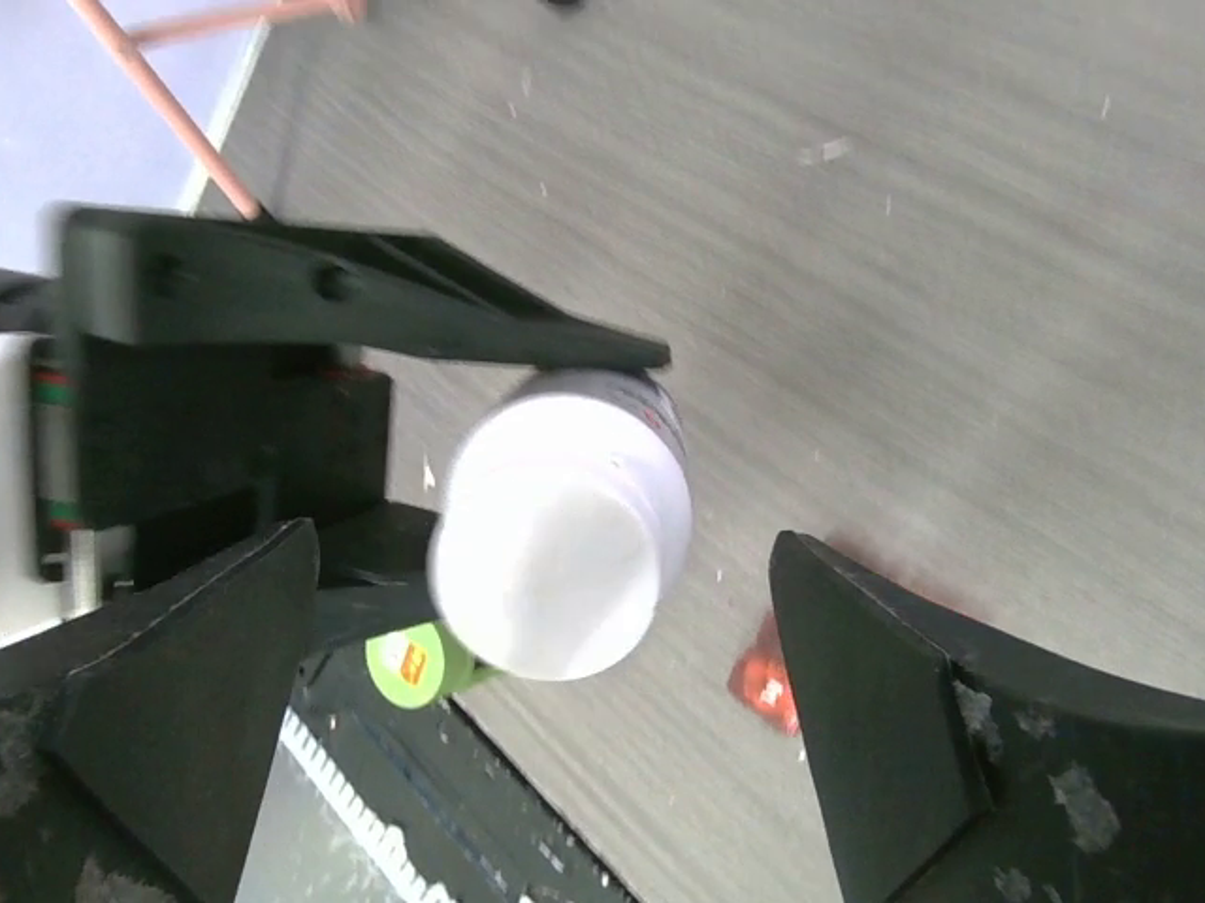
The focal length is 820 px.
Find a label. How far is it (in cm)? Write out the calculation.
Location: (590, 386)
Edges: (543, 374), (680, 426)
Span in the image = √((680 − 543)² + (426 − 374)²) = 147 px
True span ≈ 3.3 cm
Depth = focal length × true span ÷ span in the image = 820 × 3.3 ÷ 147 = 18.4 cm
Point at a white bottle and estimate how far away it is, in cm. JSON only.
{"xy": [562, 537], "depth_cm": 13.3}
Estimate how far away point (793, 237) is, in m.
0.399
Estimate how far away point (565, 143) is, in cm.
46.7
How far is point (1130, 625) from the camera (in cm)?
32.8
